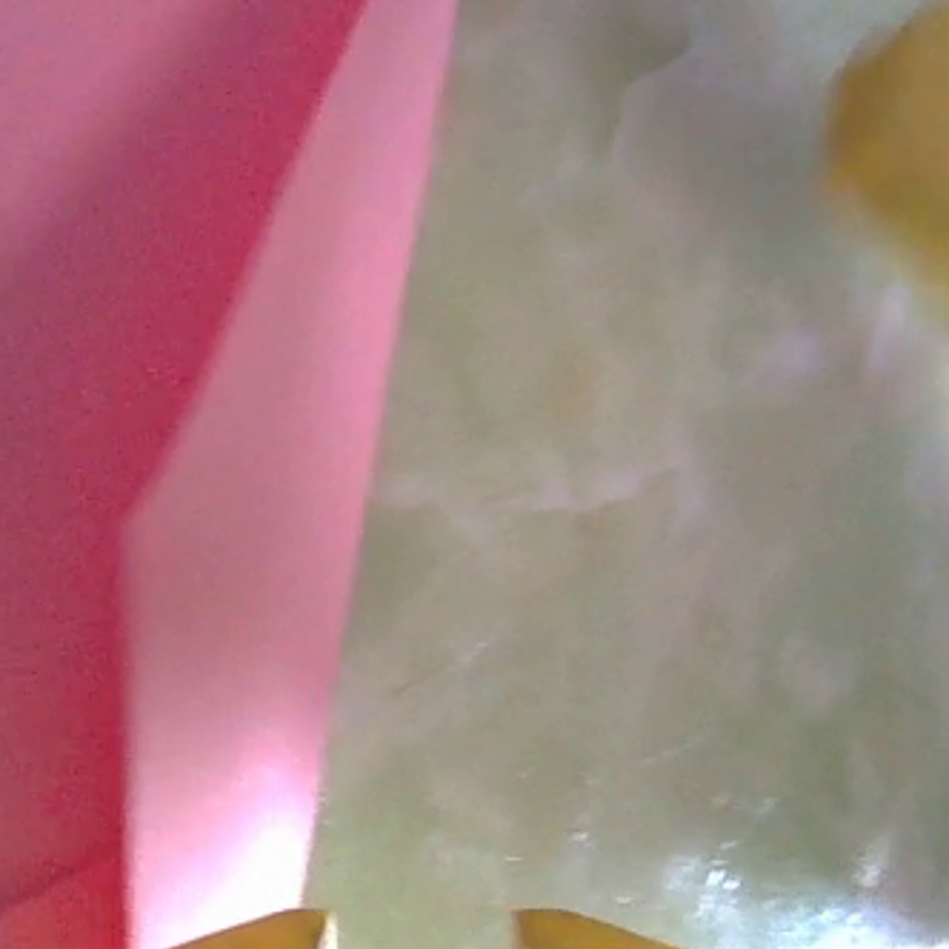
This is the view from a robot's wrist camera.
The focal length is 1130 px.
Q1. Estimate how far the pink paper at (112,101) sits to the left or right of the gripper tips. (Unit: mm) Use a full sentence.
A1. Centering the tool tip on the pink paper at (112,101) calls for a sideways translation of 31mm left.

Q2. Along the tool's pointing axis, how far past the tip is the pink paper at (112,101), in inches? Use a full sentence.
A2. Projected onto the approach axis, the distance from the fingertips to the pink paper at (112,101) comes to 1.9in.

